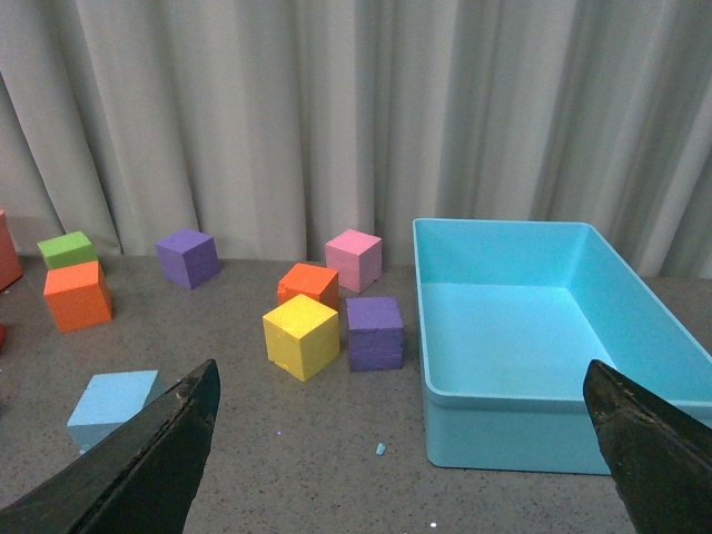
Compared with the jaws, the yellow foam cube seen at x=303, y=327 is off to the left.
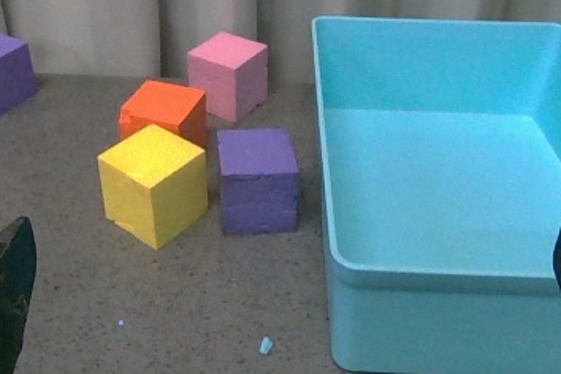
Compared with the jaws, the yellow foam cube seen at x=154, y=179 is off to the left.
